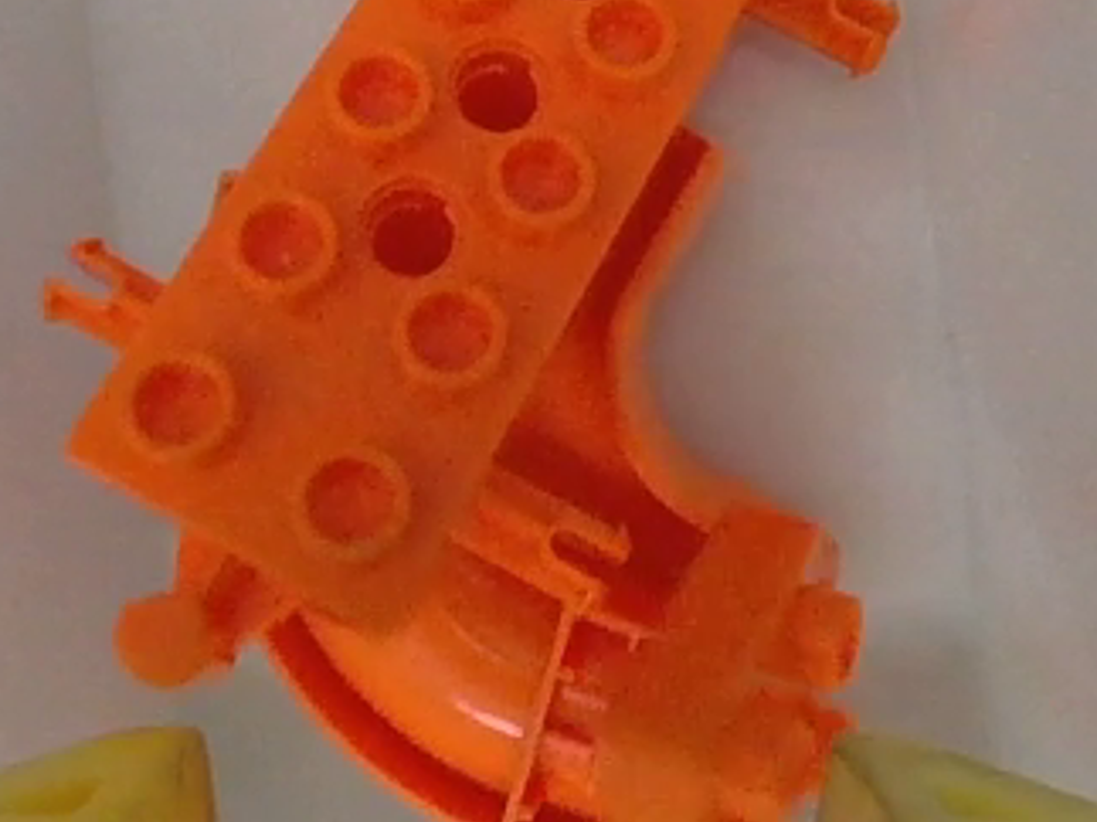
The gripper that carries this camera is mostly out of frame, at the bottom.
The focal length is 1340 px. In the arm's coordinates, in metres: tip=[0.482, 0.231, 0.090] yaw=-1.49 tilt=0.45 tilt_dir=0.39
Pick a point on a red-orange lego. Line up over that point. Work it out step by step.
Red-orange lego: pixel (548, 623)
Spot straight below the gripper: (573, 647)
Gap right in the image ~ -0.003 m
Gap up in the image ~ 0.002 m
Image right, in the arm's axes = (cos(yaw), sin(yaw)) = (cos(-1.49), sin(-1.49)) = (0.081, -0.997)
Image up, in the arm's axes = (-sin(yaw), cos(yaw)) = (0.997, 0.081)
Move = gap right * image right + gap up * image up = -0.003 * (0.081, -0.997) + 0.002 * (0.997, 0.081) = (0.002, 0.003) m
New position = tip + move = (0.482, 0.231) + (0.002, 0.003) = (0.484, 0.234) m
Distance to move = sqrt(0.002**2 + 0.003**2) = 0.004 m
Already lined up (within 0.02 m)? 0.004 < 0.02, so yes
